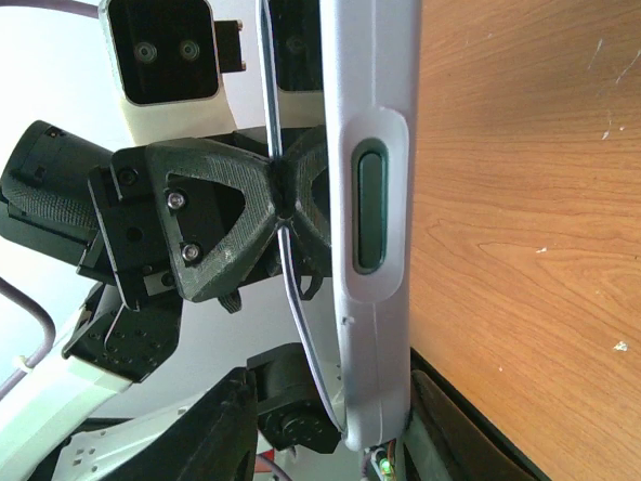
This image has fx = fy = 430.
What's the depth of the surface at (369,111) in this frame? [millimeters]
54
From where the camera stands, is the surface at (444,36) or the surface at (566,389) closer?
surface at (566,389)
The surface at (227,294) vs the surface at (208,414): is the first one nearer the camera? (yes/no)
No.
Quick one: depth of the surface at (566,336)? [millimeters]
265
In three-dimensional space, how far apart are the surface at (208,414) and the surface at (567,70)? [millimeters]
330
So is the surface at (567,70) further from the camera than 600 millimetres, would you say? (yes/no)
No.
